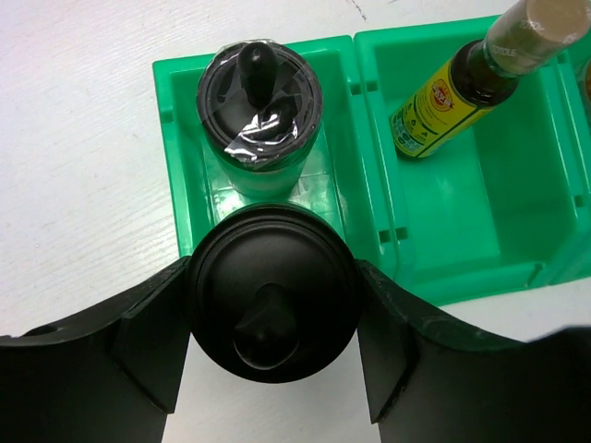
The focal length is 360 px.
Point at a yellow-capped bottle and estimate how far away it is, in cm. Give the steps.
Position in the image: (478, 78)
Edge pixels: (467, 44), (510, 96)
Apparent size = √((510 − 467)² + (96 − 44)²) = 67 px
True size ≈ 3.4 cm
Distance = focal length × true size / apparent size = 360 × 3.4 / 67 = 18.3 cm
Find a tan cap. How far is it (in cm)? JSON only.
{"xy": [536, 28], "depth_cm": 14.1}
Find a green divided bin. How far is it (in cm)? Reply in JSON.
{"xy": [485, 214], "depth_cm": 28.8}
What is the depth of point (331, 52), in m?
0.215
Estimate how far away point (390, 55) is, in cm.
22.7
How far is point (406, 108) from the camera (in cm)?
24.4
